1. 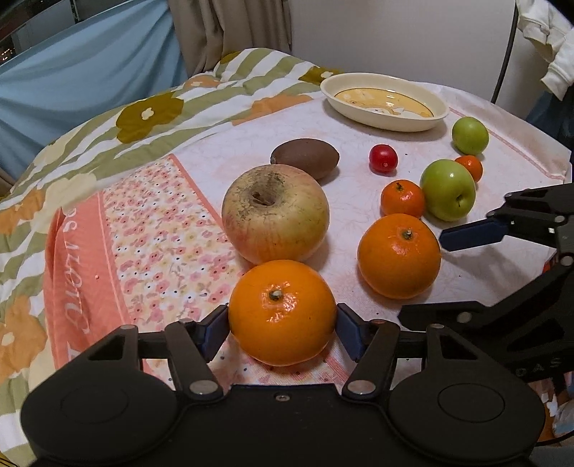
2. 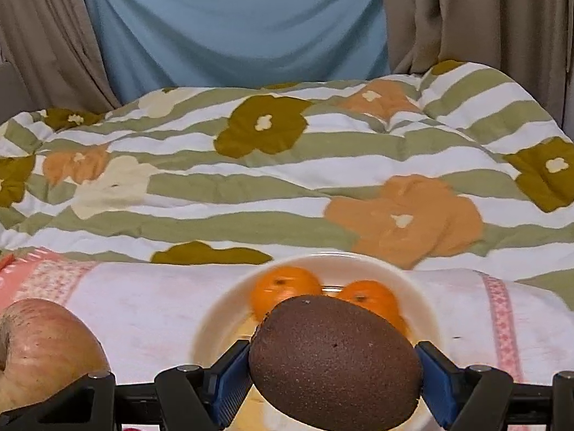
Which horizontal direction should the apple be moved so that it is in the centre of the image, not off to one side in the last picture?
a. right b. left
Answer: a
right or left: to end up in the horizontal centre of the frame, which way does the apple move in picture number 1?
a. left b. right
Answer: a
